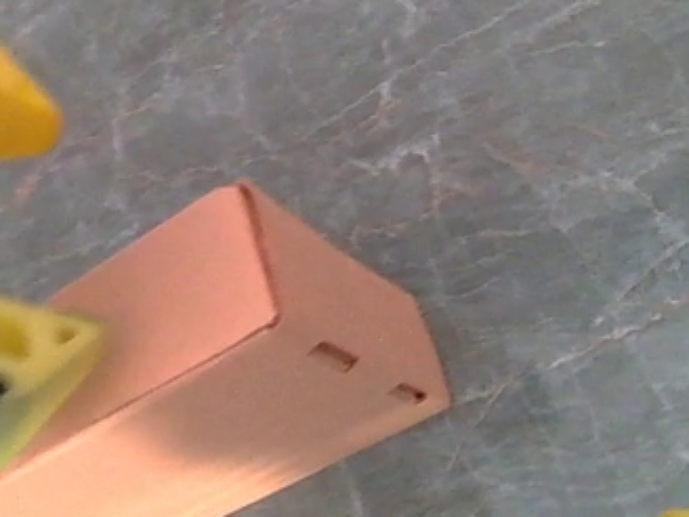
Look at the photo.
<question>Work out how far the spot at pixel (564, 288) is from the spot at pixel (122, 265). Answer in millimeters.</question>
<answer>Roughly 133 mm in a straight line.</answer>
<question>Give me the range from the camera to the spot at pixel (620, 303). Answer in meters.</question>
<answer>That's 0.249 m.</answer>
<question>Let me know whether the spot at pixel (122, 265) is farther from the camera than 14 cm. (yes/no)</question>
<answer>yes</answer>
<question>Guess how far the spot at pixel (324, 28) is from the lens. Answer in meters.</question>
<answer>Its depth is about 0.336 m.</answer>
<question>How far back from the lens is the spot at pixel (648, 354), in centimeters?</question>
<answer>Depth: 24.1 cm.</answer>
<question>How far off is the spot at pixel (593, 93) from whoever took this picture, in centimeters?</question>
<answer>It's roughly 27.3 cm from the lens.</answer>
